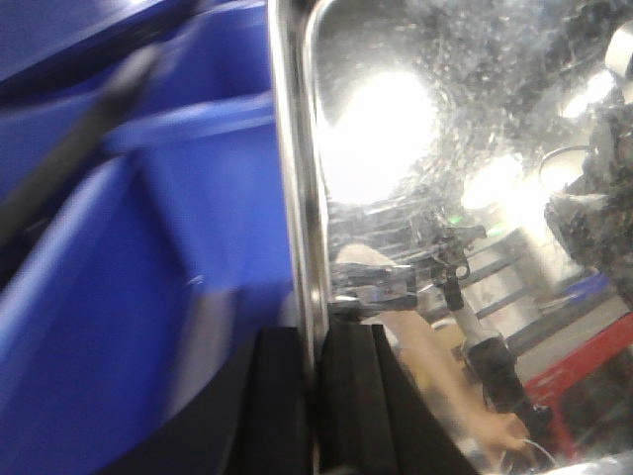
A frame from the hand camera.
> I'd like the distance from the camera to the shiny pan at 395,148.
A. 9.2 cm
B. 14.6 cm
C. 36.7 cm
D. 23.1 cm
B
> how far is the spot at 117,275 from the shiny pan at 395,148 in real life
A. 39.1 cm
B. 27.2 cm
B
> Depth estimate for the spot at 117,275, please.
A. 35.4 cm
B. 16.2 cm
A
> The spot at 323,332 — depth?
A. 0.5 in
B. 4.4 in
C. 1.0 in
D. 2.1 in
B
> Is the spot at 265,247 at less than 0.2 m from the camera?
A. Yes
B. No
B
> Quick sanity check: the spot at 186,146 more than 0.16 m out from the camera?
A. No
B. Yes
B
